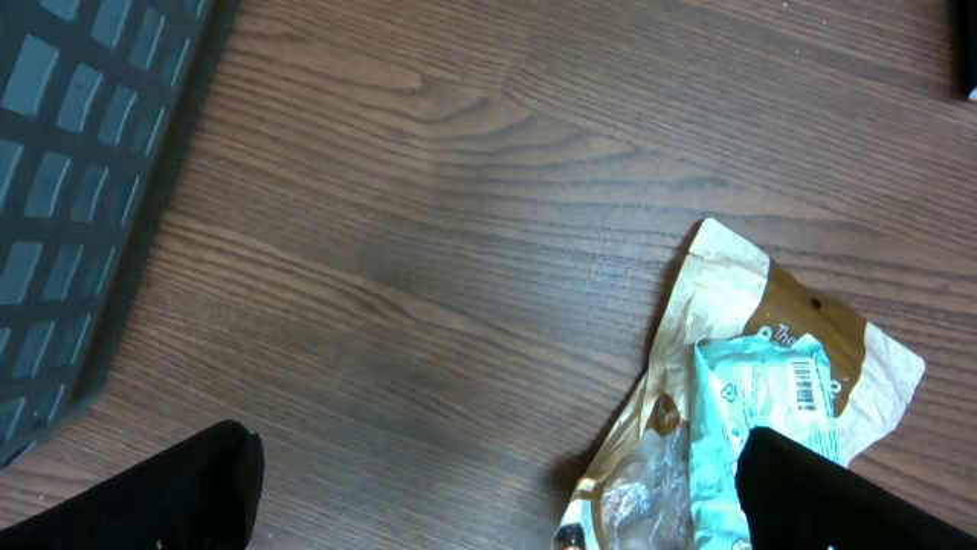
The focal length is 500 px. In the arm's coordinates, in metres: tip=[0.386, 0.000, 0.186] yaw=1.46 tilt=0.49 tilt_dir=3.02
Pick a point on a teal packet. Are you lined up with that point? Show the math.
Teal packet: at (760, 384)
Going straight down, the gripper lands at: (486, 345)
Offset right in the image ≈ 0.132 m
Offset up in the image ≈ -0.012 m
Image right, in the arm's axes = (cos(yaw), sin(yaw)) = (cos(1.46), sin(1.46)) = (0.111, 0.994)
Image up, in the arm's axes = (-sin(yaw), cos(yaw)) = (-0.994, 0.111)
Move = offset right · image right + offset up · image up = 0.132 · (0.111, 0.994) + (-0.012) · (-0.994, 0.111) = (0.027, 0.130) m
Target = tip + move = (0.386, 0.000) + (0.027, 0.130) = (0.413, 0.130) m
Distance to move = √(0.027² + 0.130²) = 0.133 m
Lined up (within 0.02 m)? 0.133 ≥ 0.02, so no
